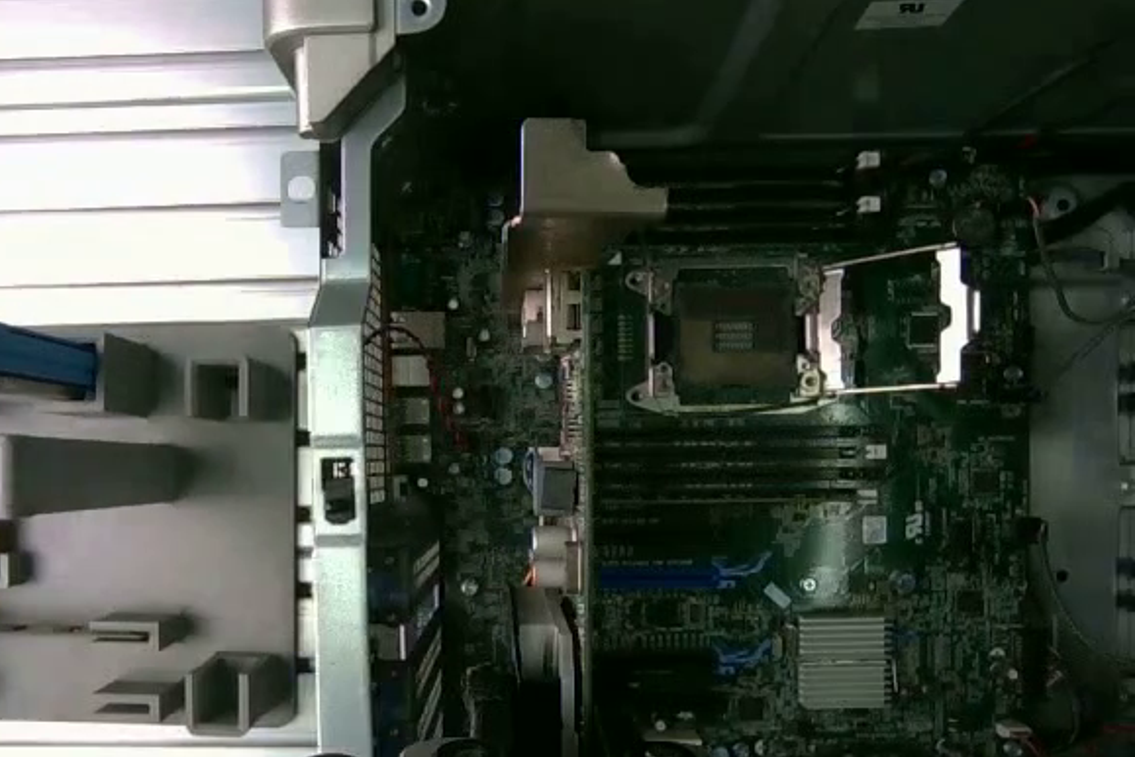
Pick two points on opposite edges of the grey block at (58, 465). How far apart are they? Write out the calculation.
True size ≈ 2.7 cm
Edge pixels: (57, 510), (59, 440)
Size in the image = √((59 - 57)² + (510 - 440)²) = 70 px
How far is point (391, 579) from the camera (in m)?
0.272
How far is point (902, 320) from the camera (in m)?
0.370
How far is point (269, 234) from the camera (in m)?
0.402
